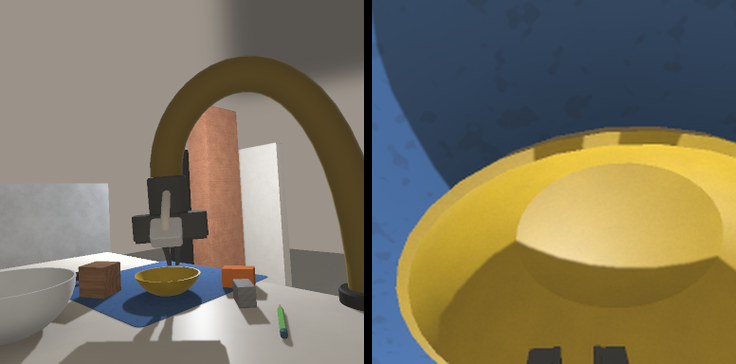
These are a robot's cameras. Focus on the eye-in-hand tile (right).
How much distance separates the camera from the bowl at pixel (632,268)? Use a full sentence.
The bowl at pixel (632,268) lies at roughly 15.9 cm from the camera.

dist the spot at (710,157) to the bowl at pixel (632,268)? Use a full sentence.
The bowl at pixel (632,268) lies at a distance from the spot at (710,157) of about 5.6 cm.

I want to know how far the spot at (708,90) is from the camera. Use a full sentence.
The spot at (708,90) is at a depth of 12.3 cm.

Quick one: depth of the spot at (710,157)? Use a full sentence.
Looking through the camera, the spot at (710,157) is about 11.7 cm away.

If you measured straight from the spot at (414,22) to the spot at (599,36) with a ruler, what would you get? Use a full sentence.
The spot at (414,22) and the spot at (599,36) are 4.2 cm apart.

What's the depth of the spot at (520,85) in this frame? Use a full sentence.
The camera's distance to the spot at (520,85) comes out to 12.5 cm.

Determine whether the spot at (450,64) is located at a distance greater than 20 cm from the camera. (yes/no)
no

